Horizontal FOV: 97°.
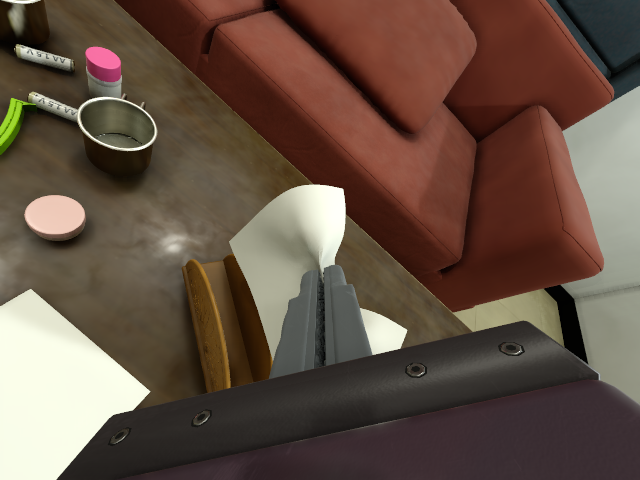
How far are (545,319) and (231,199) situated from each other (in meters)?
2.160

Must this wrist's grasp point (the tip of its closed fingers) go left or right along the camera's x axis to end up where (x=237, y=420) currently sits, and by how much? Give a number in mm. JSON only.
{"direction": "left", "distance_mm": 22}

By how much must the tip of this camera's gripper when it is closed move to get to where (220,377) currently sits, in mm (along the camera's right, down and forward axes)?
(-95, 96, 75)

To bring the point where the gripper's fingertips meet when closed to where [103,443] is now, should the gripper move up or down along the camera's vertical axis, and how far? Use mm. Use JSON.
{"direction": "down", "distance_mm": 19}

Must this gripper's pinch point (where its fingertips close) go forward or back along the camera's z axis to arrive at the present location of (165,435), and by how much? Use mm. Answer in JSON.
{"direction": "back", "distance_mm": 120}

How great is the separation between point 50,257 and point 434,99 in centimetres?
89.0

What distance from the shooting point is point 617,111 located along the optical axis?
1211 mm

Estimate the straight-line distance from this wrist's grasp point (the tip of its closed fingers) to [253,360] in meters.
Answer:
0.175

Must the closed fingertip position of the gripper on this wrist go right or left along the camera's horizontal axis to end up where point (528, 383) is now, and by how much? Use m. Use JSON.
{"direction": "right", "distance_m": 0.035}

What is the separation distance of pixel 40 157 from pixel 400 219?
660 mm

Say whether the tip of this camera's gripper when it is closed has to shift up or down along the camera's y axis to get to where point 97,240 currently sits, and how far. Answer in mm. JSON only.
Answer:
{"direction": "up", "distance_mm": 29}

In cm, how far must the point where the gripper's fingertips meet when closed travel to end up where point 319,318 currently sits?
5.8

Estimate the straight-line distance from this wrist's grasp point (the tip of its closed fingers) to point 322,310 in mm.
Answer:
41

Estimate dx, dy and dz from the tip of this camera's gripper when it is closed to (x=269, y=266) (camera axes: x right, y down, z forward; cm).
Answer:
(-4.5, -0.7, 4.9)

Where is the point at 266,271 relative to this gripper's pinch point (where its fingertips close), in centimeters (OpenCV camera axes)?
(-4.8, -0.3, 5.3)

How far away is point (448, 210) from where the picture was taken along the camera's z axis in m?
0.793

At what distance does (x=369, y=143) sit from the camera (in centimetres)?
70.6

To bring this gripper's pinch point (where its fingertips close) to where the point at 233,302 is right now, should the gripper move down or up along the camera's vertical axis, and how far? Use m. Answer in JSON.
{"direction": "down", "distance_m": 0.045}

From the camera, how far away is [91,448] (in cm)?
6.6

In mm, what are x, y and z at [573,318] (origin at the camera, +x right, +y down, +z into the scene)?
(1653, 512, 1842)
